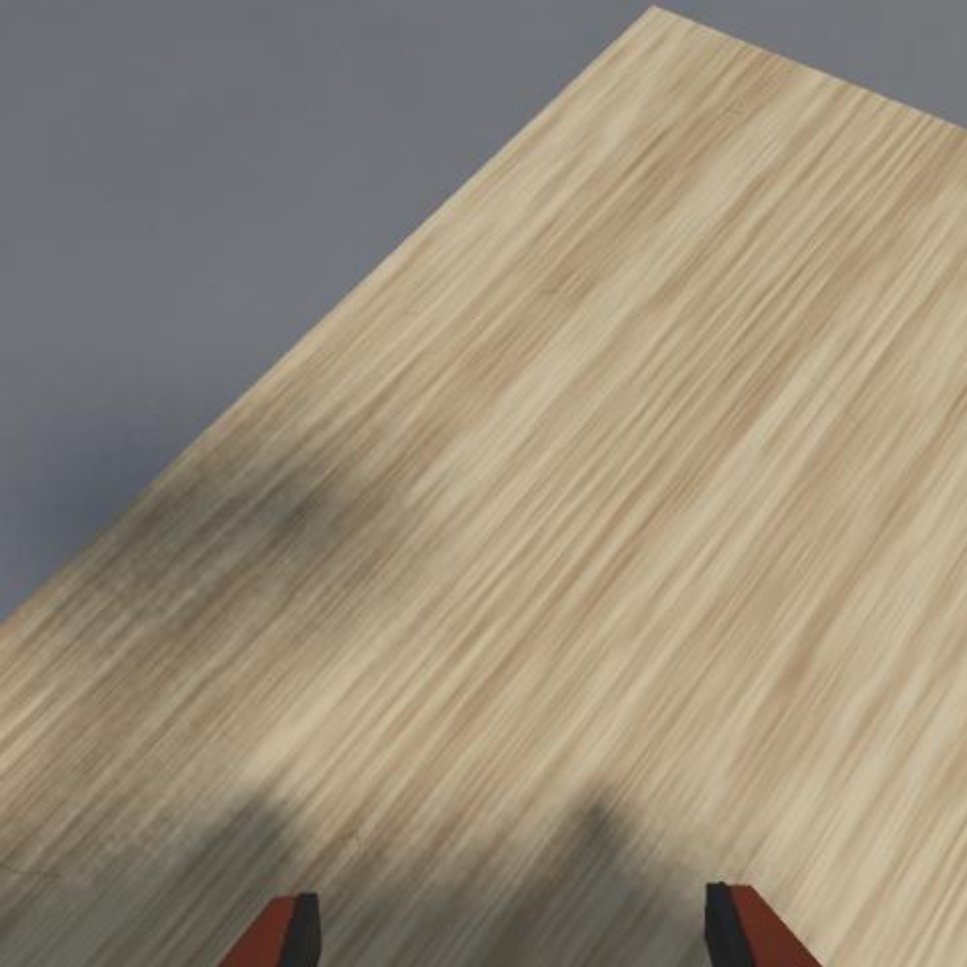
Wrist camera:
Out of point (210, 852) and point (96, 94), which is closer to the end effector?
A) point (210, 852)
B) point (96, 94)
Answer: A
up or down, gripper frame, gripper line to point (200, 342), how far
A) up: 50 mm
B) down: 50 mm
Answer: A
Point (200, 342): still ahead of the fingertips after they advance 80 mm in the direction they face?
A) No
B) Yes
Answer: B
